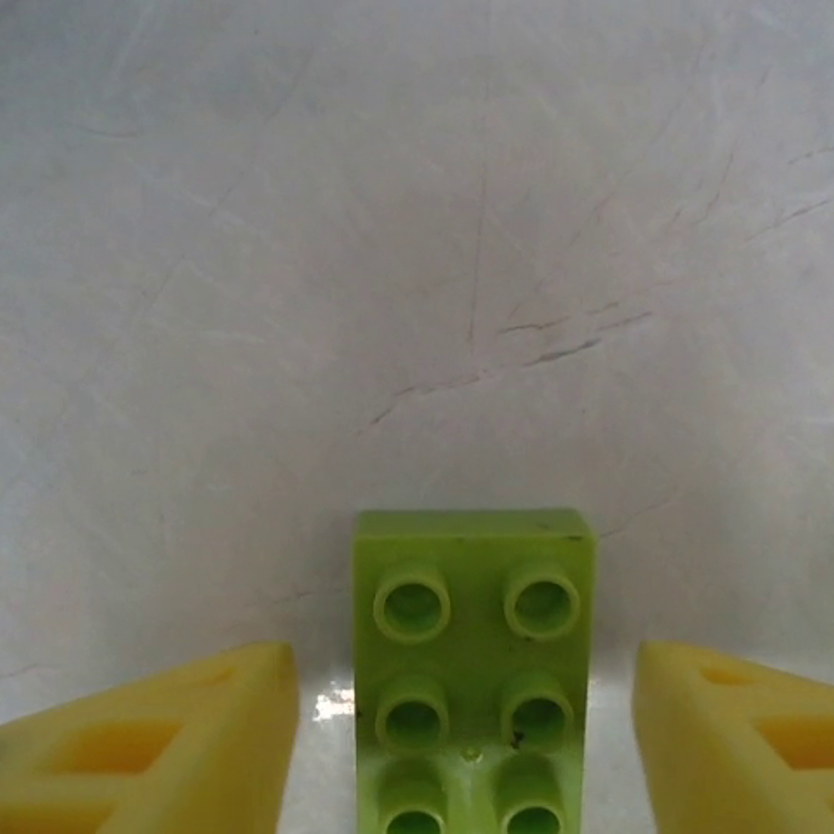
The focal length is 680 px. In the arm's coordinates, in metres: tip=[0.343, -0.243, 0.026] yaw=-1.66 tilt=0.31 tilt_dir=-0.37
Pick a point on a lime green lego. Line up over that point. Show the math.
Lime green lego: pixel (469, 669)
Going straight down, the gripper lands at: (464, 677)
Offset right in the image ≈ 0.000 m
Offset up in the image ≈ 0.003 m
Image right, in the arm's axes = (cos(yaw), sin(yaw)) = (cos(-1.66), sin(-1.66)) = (-0.089, -0.996)
Image up, in the arm's axes = (-sin(yaw), cos(yaw)) = (0.996, -0.089)
Move = offset right × image right + offset up × image up = 0.000 × (-0.089, -0.996) + 0.003 × (0.996, -0.089) = (0.003, 0.000) m
New position = tip + move = (0.343, -0.243) + (0.003, 0.000) = (0.346, -0.243) m
Distance to move = √(0.003² + 0.000²) = 0.003 m
Lined up to begin with (within 0.02 m)? 0.003 < 0.02, so yes
